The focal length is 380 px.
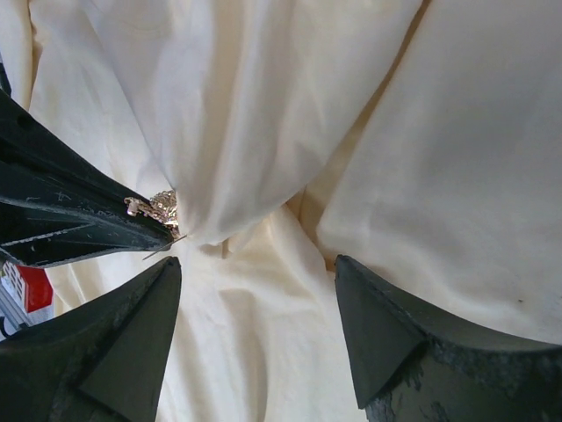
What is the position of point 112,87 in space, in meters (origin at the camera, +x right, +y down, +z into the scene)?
(-0.130, -0.096, 0.287)

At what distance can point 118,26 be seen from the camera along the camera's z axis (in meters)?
0.25

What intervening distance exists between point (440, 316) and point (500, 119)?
8.5 centimetres

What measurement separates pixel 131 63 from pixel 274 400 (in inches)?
9.39

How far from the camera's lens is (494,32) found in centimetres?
13.2

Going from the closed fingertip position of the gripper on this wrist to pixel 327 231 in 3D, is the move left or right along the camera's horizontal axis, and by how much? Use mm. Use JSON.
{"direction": "right", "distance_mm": 33}

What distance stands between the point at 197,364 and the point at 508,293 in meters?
0.23

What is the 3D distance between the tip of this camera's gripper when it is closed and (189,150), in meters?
0.06

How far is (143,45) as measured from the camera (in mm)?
231

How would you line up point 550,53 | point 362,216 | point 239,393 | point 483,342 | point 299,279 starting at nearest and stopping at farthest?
point 483,342 → point 550,53 → point 362,216 → point 299,279 → point 239,393

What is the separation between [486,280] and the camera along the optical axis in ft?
0.50

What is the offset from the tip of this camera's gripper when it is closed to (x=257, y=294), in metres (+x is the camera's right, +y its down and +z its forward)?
(-0.005, 0.031, 0.086)

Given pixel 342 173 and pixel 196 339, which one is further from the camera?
pixel 196 339

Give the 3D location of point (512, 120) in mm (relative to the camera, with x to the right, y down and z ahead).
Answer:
(80, -31, 135)

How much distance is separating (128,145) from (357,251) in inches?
7.91

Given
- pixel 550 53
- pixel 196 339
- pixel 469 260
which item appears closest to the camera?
pixel 550 53

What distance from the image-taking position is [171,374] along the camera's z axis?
32.8 centimetres

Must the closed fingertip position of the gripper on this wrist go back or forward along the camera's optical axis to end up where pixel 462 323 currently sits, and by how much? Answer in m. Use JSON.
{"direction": "back", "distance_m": 0.066}

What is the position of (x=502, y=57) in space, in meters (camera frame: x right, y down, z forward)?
(0.075, -0.052, 0.133)

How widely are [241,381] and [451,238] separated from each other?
181mm

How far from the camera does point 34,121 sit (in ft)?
0.53

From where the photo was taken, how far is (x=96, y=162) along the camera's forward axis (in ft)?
1.09

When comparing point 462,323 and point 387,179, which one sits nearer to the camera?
point 462,323

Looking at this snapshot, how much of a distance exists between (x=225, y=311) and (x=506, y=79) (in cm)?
20.5

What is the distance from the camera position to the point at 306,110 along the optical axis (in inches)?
6.25

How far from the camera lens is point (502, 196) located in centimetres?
14.2
